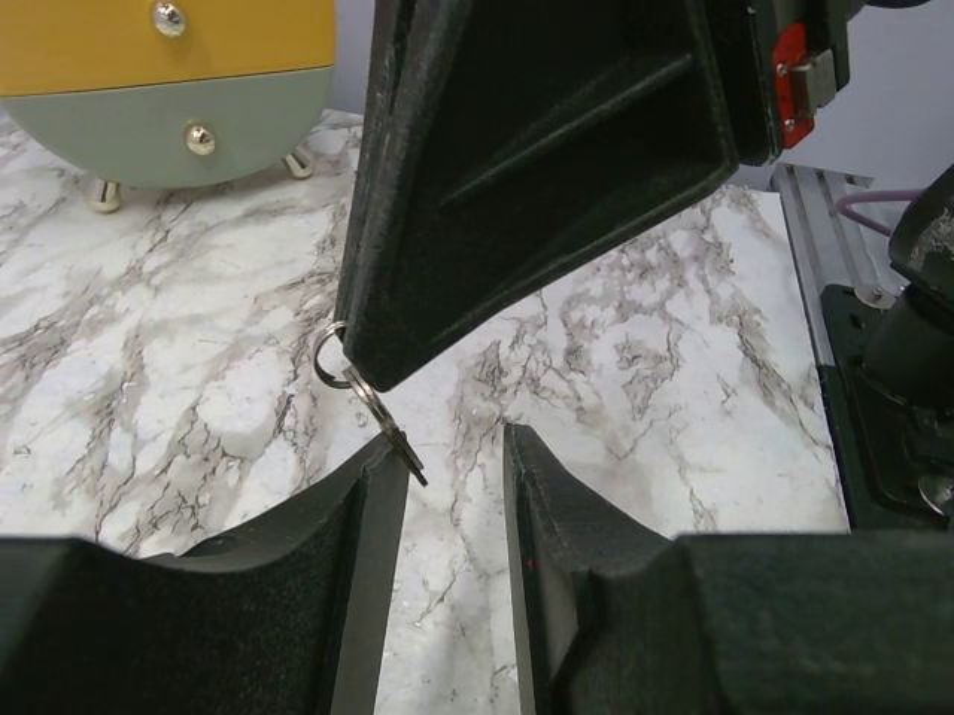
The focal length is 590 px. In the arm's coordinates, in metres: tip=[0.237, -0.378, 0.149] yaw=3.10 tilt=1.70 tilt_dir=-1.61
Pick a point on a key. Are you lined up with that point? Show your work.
Key: at (391, 435)
Where the gripper would land, going straight down: (454, 437)
Gap right in the image ≈ -0.015 m
Gap up in the image ≈ -0.011 m
Image right, in the arm's axes = (cos(yaw), sin(yaw)) = (cos(3.10), sin(3.10)) = (-0.999, 0.042)
Image up, in the arm's axes = (-sin(yaw), cos(yaw)) = (-0.042, -0.999)
Move = gap right × image right + gap up × image up = -0.015 × (-0.999, 0.042) + (-0.011) × (-0.042, -0.999) = (0.015, 0.010) m
Goal = tip + move = (0.237, -0.378) + (0.015, 0.010) = (0.252, -0.368) m
Distance to move = √(0.015² + 0.010²) = 0.018 m
Lined up (within 0.02 m)? 0.018 < 0.02, so yes
